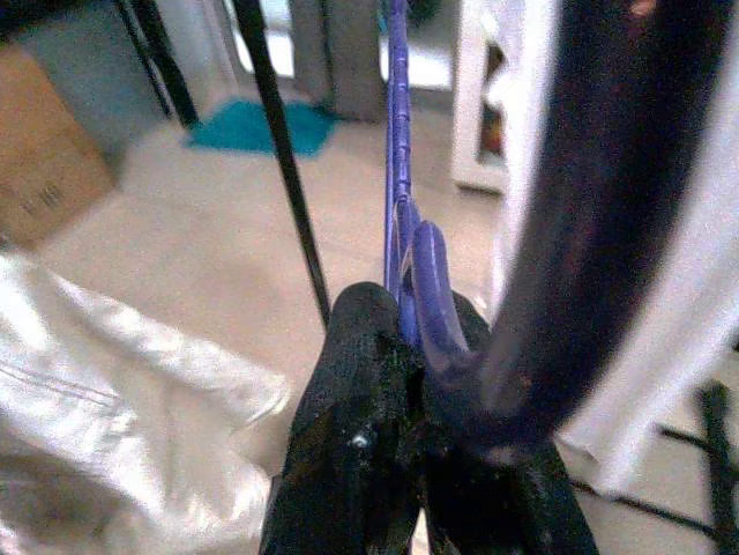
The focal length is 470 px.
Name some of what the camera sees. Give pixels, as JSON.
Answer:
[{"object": "hanger", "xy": [397, 220]}]

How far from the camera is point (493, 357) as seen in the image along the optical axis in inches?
2.43

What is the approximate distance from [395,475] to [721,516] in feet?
2.902

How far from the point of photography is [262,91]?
1.626 ft

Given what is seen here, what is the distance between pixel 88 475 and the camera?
0.330 meters

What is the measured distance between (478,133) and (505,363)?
3.523ft

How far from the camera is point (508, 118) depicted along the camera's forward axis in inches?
19.53

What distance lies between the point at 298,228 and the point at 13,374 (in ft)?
1.249

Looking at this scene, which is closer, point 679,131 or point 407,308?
point 679,131

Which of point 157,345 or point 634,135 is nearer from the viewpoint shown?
point 634,135

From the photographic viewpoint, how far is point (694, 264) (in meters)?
0.347

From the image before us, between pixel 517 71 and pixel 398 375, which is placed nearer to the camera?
pixel 398 375

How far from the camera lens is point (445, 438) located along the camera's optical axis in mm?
63

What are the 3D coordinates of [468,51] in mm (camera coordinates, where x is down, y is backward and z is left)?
(-442, -932, -193)

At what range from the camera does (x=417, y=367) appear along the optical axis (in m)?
0.069

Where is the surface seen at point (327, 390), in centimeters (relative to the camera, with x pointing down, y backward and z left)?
(1.6, -6.4, 0.6)

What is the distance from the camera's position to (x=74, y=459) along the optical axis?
1.051ft

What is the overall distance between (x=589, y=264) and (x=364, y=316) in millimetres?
35
